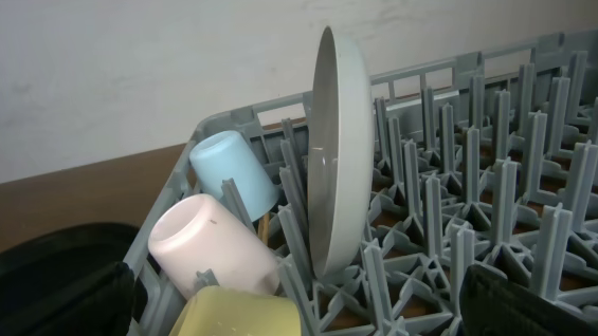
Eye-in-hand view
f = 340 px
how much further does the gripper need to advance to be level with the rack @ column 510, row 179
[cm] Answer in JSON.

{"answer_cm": 14.5}

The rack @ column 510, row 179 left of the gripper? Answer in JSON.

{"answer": false}

